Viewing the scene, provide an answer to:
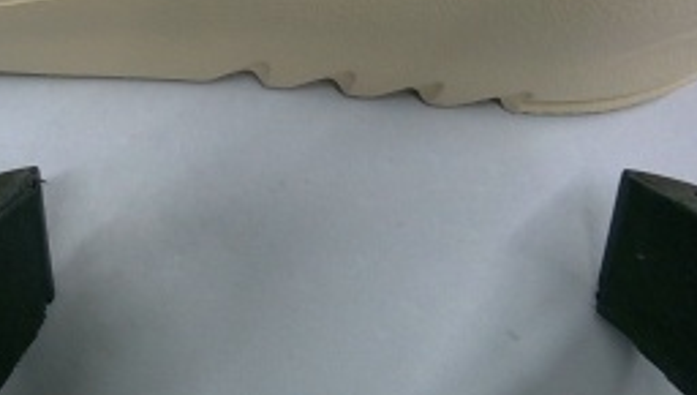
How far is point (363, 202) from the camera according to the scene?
0.366 feet

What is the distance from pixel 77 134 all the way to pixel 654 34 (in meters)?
0.104

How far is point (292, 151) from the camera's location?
0.371 ft

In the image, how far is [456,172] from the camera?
0.115m

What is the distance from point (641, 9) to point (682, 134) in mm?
39

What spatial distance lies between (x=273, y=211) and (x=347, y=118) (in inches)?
0.94

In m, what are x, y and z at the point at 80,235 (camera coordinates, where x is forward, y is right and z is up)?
(0.103, -0.049, -0.007)

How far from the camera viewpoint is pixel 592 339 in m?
0.105

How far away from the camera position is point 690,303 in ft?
0.261

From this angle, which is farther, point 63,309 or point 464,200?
point 464,200

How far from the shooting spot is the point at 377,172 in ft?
0.375

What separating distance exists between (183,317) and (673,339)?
0.236 ft

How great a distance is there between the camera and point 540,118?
122 millimetres

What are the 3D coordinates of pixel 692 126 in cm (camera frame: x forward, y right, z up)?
(12.4, 6.7, 1.4)

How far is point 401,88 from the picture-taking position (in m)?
0.112

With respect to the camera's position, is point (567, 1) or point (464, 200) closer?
point (567, 1)

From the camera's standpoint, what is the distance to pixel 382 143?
11.6 centimetres

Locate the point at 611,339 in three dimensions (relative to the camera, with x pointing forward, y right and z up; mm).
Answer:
(99, 40, -22)

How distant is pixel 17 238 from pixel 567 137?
0.326 ft

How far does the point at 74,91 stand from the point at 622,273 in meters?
0.099
